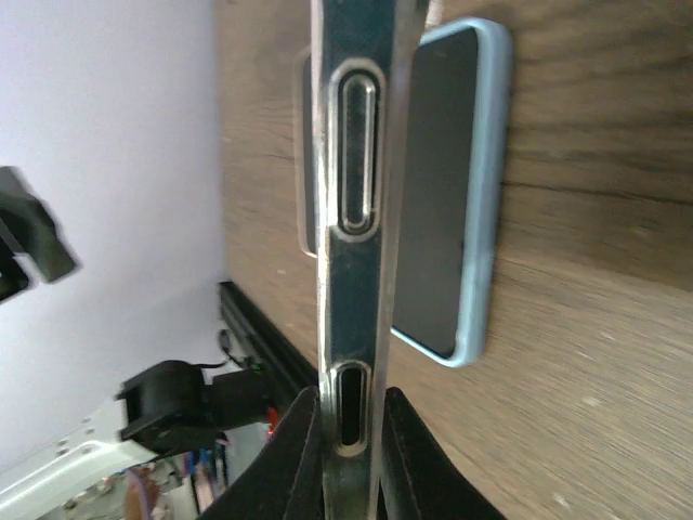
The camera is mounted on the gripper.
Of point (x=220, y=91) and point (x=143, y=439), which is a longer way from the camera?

point (x=220, y=91)

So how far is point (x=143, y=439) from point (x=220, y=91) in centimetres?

46.8

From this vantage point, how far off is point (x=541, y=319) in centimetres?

16.5

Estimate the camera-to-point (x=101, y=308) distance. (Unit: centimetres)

68.5

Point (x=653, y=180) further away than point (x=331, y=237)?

yes

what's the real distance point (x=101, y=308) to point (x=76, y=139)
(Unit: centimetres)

26.6

